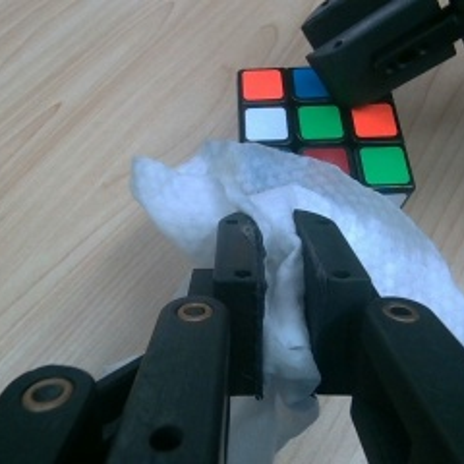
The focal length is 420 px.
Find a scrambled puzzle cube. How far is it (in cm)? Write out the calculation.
Location: (294, 120)
Edges: (238, 86), (406, 154)
Size in the image = √((406 − 238)² + (154 − 86)²) = 181 px
Actual size ≈ 6.3 cm
Distance = focal length × actual size ÷ size in the image = 420 × 6.3 ÷ 181 = 14.6 cm
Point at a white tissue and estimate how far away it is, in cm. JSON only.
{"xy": [260, 180], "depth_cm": 11.1}
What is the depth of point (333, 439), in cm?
15.2
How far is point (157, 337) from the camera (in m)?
0.07
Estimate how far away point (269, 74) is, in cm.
15.4
